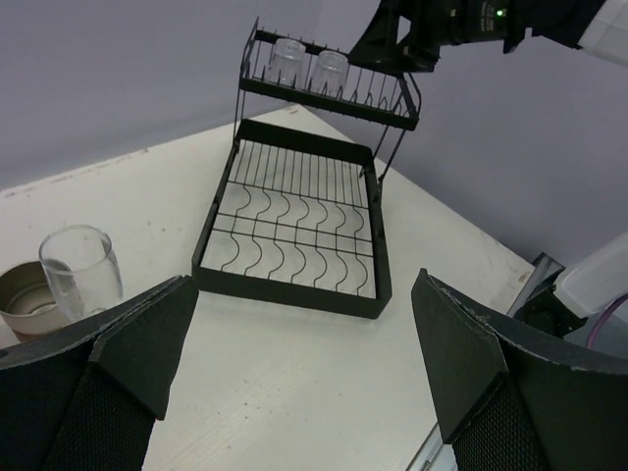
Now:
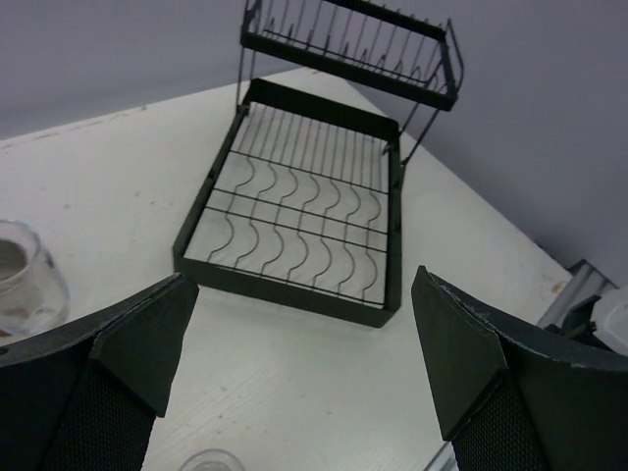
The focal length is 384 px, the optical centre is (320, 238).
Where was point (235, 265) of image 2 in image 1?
[245, 274]
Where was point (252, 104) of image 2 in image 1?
[242, 141]
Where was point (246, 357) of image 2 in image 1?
[262, 353]
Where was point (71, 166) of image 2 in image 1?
[87, 203]
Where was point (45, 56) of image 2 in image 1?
[62, 110]
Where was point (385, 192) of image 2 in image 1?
[365, 207]
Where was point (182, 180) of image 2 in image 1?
[187, 208]
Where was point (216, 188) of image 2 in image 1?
[219, 213]
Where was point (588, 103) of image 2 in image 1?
[525, 120]
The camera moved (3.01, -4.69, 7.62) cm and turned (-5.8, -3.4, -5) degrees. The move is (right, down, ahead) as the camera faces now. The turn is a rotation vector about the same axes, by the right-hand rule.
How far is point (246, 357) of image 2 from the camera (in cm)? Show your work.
Same point in image 1: (262, 353)
Lens distortion: small
Without the rotation = (262, 353) rotated by (5.8, 3.4, 5) degrees = (278, 307)
Shift in y = 307 − 357 = -50 px
Pixels from centre = 307 − 238 = 69 px
Depth = (focal length × move down − pixels from centre × move ahead) / shift = (384 × (-4.69) − 69 × 7.62) / (-50) = (-1800.96 − 525.78) / (-50) = -2326.74 / (-50) = 46.5 cm
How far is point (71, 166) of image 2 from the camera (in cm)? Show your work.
Same point in image 1: (87, 203)
Lens distortion: small
Without the rotation = (87, 203) rotated by (5.8, 3.4, 5) degrees = (119, 146)
Shift in x = 119 − 71 = 48 px
Pixels from centre = 119 − 320 = -201 px
Depth = (focal length × move right − pixels from centre × move ahead) / shift = (384 × 3.01 − (-201) × 7.62) / 48 = (1155.84 − (-1531.62)) / 48 = 2687.46 / 48 = 56.0 cm
